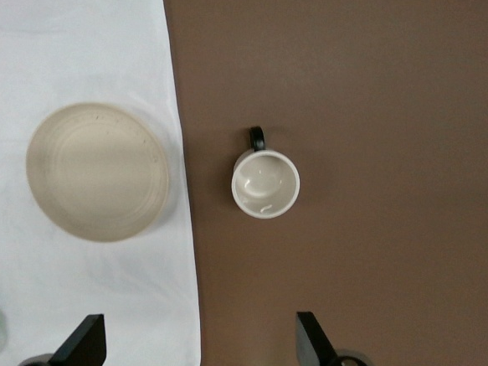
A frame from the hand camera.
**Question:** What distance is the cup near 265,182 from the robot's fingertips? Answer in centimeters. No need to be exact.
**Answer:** About 40 centimeters.

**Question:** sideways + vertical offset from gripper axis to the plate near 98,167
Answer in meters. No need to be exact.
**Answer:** Move 0.19 meters to the left and 0.07 meters up.

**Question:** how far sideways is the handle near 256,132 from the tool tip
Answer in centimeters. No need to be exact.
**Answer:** Estimate: 6 centimeters to the right.

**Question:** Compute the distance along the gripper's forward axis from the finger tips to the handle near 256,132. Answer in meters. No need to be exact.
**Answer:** The handle near 256,132 is 0.33 meters ahead.

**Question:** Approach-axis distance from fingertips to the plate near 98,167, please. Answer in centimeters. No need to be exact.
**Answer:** Approx. 39 centimeters.

